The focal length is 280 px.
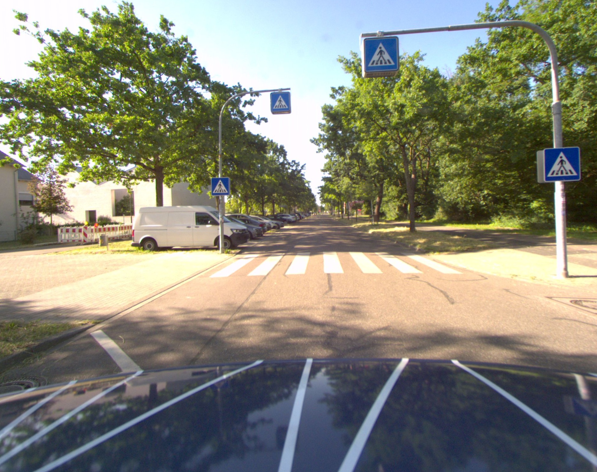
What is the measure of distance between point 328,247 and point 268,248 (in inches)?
118

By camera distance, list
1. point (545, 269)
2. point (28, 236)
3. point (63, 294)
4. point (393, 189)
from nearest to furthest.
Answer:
point (63, 294) < point (545, 269) < point (28, 236) < point (393, 189)

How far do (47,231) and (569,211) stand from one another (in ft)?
135

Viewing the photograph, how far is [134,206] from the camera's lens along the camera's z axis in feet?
156

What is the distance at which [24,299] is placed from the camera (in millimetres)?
6606

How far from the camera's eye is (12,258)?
1308cm

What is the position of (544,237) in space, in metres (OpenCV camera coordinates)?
(11.83, 0.05, 13.06)

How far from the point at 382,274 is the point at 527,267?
425 centimetres

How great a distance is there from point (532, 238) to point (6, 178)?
1562 inches

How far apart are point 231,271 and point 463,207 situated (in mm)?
24199

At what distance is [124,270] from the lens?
961 cm

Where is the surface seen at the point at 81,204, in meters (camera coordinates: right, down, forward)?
(-35.21, -5.29, 47.58)

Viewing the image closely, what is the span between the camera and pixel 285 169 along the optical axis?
5897 cm

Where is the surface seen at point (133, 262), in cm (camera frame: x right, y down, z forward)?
(-613, 95, 1094)

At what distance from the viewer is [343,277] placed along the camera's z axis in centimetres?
734

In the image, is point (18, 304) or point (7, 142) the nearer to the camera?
point (18, 304)

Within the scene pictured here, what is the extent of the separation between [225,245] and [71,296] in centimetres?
602

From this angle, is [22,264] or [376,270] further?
[22,264]

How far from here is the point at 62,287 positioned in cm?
764

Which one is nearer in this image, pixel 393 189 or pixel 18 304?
pixel 18 304

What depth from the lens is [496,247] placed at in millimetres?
11376

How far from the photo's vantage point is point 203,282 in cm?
768

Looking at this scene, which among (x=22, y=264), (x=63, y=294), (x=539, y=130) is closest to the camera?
(x=63, y=294)
